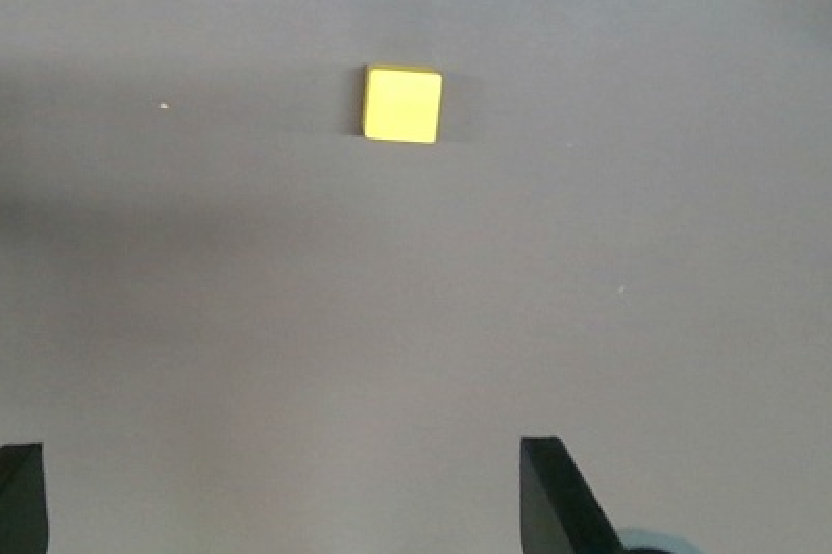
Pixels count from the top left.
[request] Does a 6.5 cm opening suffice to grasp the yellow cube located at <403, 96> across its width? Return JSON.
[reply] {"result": true}
